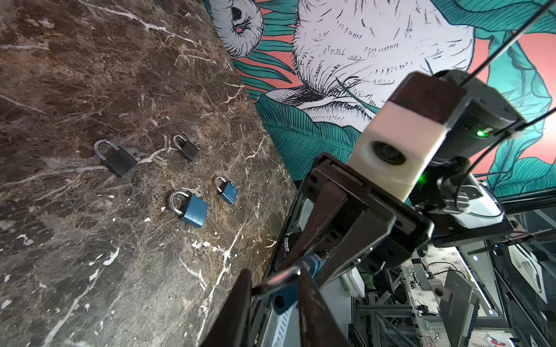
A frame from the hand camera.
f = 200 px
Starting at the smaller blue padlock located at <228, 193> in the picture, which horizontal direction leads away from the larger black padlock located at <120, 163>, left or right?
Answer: right
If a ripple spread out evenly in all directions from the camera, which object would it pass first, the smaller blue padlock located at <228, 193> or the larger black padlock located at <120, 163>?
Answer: the larger black padlock
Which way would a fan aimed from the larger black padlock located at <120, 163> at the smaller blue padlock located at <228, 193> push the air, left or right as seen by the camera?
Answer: right
